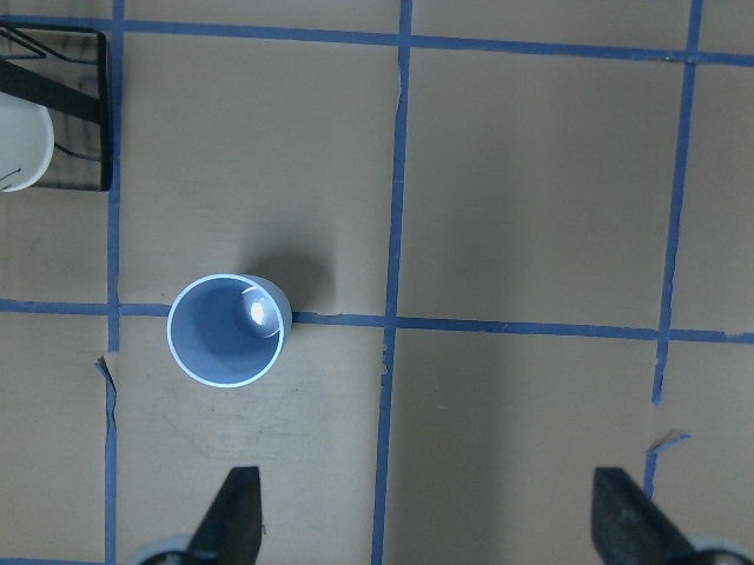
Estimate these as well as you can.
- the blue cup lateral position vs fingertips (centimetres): left 14.4
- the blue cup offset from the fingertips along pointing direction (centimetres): 31.6
